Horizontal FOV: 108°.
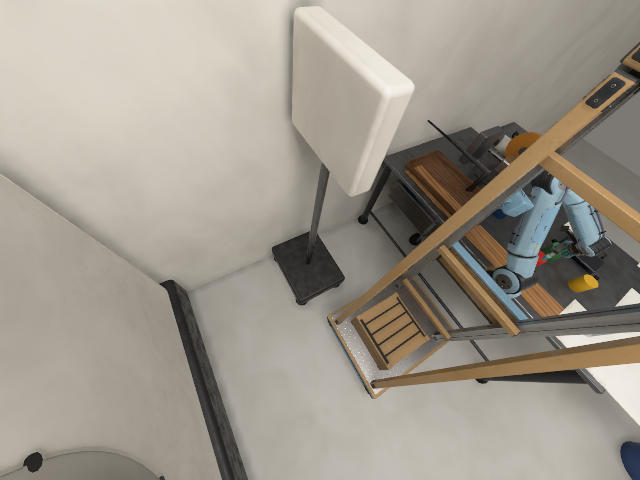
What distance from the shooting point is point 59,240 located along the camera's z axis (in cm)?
69.8

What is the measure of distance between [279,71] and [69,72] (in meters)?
0.56

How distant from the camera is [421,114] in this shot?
1.46 meters

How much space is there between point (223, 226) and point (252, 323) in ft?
2.50

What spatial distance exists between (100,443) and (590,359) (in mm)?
1132

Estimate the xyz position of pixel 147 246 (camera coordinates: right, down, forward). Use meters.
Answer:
(-0.864, 0.033, 1.173)

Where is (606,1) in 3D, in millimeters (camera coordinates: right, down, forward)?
(1830, -1523, 1495)

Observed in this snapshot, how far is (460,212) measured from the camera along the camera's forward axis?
670mm

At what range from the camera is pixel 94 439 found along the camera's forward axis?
0.53 metres

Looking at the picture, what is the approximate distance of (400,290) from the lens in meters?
1.77

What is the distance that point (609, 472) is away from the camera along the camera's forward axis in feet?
4.93

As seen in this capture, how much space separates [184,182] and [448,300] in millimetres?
2052

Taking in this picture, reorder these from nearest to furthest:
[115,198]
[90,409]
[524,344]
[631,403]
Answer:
[90,409]
[115,198]
[631,403]
[524,344]

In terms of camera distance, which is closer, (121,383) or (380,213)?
(121,383)

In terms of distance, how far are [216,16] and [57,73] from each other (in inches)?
16.29

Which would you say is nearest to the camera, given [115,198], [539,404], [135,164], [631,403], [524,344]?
[135,164]

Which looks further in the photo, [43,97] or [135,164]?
[135,164]

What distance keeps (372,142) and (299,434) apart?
1.66 meters

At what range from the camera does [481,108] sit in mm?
1786

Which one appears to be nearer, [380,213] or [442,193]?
[442,193]

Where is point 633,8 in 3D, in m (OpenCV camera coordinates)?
(2.335, -1.724, 1.744)

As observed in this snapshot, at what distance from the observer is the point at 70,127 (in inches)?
25.98

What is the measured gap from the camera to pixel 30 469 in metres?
0.39
